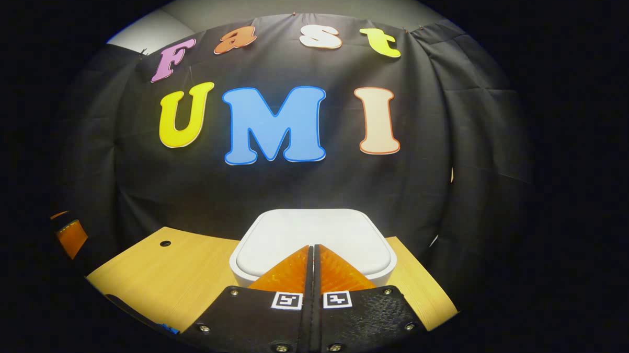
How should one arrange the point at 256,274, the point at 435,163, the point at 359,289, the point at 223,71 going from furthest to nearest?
the point at 435,163
the point at 223,71
the point at 256,274
the point at 359,289

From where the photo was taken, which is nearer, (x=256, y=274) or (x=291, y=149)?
(x=256, y=274)

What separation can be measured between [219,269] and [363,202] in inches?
22.61

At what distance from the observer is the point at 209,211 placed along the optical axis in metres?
0.545

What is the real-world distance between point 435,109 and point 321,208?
68.4cm

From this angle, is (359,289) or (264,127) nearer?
(359,289)

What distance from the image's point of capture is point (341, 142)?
54.2cm

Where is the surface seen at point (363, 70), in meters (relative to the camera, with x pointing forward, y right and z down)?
(0.497, 0.187, -0.462)

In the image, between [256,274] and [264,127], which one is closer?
[256,274]

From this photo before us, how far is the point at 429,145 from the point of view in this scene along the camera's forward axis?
554mm

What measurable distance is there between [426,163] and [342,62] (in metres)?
0.565

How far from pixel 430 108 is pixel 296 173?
642 millimetres

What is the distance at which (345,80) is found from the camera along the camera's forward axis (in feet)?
1.644

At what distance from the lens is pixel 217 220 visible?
0.555 m

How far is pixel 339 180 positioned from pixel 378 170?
0.498 feet

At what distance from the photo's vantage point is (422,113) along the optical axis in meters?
0.533

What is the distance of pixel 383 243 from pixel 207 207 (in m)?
0.616

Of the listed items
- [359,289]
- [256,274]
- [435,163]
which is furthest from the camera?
[435,163]

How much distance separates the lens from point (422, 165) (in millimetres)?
569

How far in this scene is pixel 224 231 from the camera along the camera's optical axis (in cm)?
56.6

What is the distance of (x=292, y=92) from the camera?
19.52 inches

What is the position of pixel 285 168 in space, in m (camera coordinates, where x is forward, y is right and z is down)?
(0.544, -0.097, -0.030)

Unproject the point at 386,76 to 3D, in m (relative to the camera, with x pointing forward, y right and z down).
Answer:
(0.504, 0.288, -0.454)
